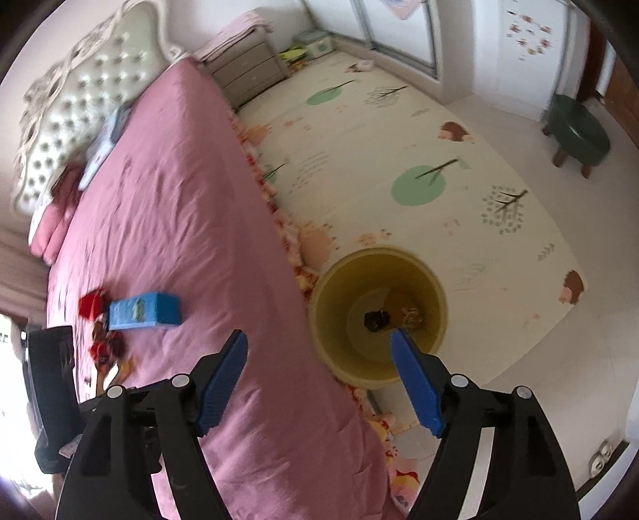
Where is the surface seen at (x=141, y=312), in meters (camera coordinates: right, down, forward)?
(-0.263, 0.065, 0.291)

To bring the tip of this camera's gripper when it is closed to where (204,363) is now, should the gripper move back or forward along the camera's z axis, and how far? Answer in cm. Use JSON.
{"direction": "back", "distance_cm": 4.5}

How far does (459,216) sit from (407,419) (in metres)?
0.668

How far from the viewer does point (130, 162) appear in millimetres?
606

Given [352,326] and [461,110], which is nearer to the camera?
[352,326]

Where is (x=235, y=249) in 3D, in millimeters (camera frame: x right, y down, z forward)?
(-126, -30, 359)

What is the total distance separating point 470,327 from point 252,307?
635 millimetres

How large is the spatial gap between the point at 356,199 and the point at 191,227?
62.6 cm

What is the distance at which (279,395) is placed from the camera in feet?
0.867

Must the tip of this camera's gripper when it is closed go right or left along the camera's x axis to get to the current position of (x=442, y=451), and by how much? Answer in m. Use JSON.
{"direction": "right", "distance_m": 0.032}

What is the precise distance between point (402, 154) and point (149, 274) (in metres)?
0.910

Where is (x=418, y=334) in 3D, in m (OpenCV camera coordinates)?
(0.282, 0.183, 0.631)

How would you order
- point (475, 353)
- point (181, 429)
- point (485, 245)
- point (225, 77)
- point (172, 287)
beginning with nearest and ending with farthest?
point (181, 429), point (172, 287), point (475, 353), point (485, 245), point (225, 77)

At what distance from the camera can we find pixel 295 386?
11.48 inches

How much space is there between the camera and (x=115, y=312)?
32.0cm

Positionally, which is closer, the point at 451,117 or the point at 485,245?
the point at 485,245

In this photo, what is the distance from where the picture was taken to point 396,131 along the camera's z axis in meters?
0.872

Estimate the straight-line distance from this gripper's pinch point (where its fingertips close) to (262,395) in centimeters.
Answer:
18.0

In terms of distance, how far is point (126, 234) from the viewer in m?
0.449

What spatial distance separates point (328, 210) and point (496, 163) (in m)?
0.699

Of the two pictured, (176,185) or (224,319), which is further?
(176,185)

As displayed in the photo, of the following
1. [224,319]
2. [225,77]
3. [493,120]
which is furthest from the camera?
[225,77]

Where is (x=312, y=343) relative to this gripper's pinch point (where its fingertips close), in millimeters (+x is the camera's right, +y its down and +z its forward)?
(-12, 104, 316)

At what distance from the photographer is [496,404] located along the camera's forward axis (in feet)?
0.199

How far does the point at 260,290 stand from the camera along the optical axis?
1.169 ft

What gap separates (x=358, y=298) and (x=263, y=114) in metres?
1.166

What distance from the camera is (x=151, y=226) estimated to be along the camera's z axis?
409 mm
